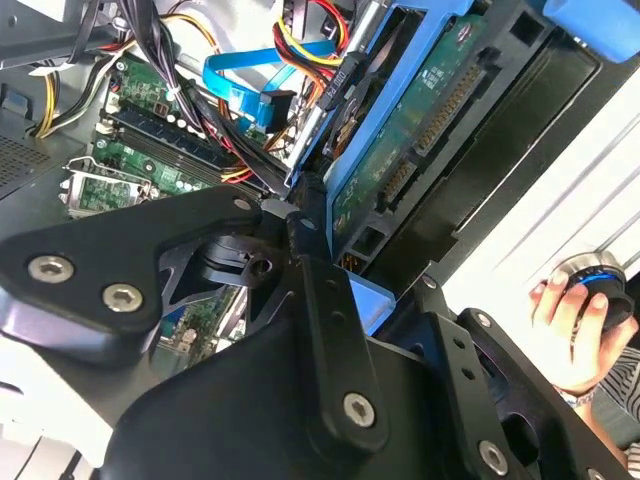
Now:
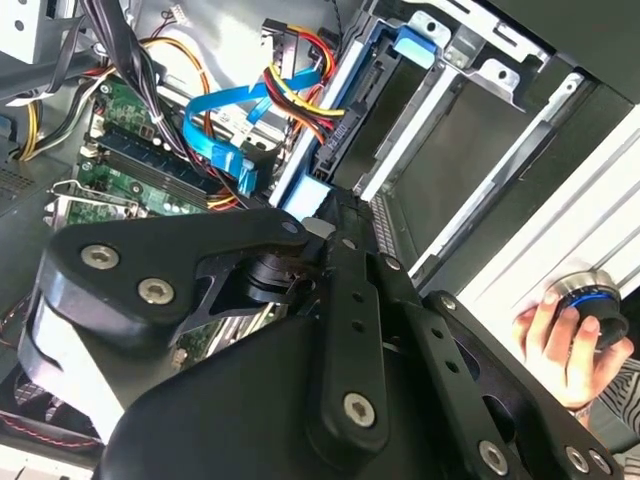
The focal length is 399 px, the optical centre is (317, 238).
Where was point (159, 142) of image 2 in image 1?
[173, 119]
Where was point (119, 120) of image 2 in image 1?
[134, 98]
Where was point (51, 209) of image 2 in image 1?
[66, 186]
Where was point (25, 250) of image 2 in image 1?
[40, 226]
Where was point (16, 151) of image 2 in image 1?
[32, 128]
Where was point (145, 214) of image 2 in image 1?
[157, 193]
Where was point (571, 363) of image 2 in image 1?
[578, 339]
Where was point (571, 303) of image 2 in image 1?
[579, 281]
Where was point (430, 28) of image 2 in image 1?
out of view
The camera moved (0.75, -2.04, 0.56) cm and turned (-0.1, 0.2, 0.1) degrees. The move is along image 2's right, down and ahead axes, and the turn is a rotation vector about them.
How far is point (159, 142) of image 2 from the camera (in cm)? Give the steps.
Same point in image 1: (173, 119)
Lens distortion: small
Without the rotation = (173, 119) rotated by (0.1, -0.2, -0.1) degrees = (171, 118)
Shift in y = 118 − 142 = -24 px
Pixels from centre = 118 − 238 = -120 px
Depth = (focal length × move down − pixels from centre × move ahead) / shift = (399 × (-2.04) − (-120) × 0.56) / (-24) = (-813.96 − (-67.2)) / (-24) = -746.76 / (-24) = 31.1 cm
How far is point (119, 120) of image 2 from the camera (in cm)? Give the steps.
Same point in image 1: (134, 98)
Lens distortion: small
Without the rotation = (134, 98) rotated by (0.1, -0.2, -0.1) degrees = (132, 97)
Shift in y = 97 − 120 = -23 px
Pixels from centre = 97 − 238 = -141 px
Depth = (focal length × move down − pixels from centre × move ahead) / shift = (399 × (-2.04) − (-141) × 0.56) / (-23) = (-813.96 − (-78.96)) / (-23) = -735 / (-23) = 32.0 cm
